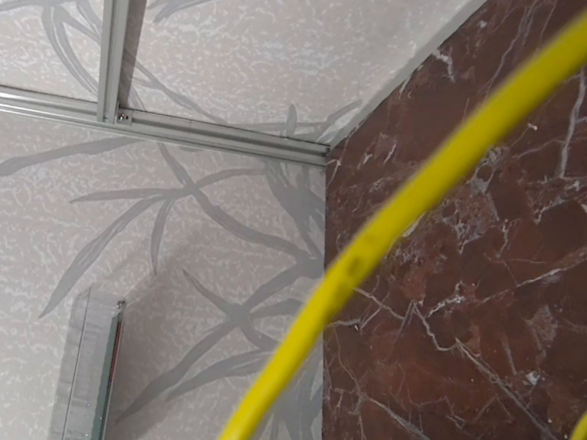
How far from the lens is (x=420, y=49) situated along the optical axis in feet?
2.378

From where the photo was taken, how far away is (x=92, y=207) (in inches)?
30.99

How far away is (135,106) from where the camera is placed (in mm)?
824

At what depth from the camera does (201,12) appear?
2.127ft

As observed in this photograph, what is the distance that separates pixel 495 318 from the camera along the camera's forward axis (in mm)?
517

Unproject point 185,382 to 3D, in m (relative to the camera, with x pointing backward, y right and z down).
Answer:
(-0.773, -0.174, 0.245)

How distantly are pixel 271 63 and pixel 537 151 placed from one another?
370 mm

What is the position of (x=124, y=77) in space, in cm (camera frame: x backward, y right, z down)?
(-75.1, -26.6, -21.2)

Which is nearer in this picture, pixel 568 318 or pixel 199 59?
pixel 568 318

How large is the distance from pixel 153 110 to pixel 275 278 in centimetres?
34.6

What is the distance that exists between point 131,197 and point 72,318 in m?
0.218

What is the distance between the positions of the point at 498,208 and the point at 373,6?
0.279 m

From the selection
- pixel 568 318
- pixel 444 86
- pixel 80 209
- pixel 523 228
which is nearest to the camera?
pixel 568 318

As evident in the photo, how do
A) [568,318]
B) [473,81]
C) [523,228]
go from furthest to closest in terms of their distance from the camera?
[473,81] > [523,228] > [568,318]

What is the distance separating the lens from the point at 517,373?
19.14 inches

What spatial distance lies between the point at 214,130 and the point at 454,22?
39.5 cm

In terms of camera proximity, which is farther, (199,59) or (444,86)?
(199,59)

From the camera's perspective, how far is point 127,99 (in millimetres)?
805

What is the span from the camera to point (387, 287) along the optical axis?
67.9 centimetres

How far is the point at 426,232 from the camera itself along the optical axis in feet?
2.064

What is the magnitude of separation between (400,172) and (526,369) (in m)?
0.282

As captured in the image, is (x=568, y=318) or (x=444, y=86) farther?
(x=444, y=86)

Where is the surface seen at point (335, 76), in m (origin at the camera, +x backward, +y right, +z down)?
(-0.783, 0.049, -0.195)
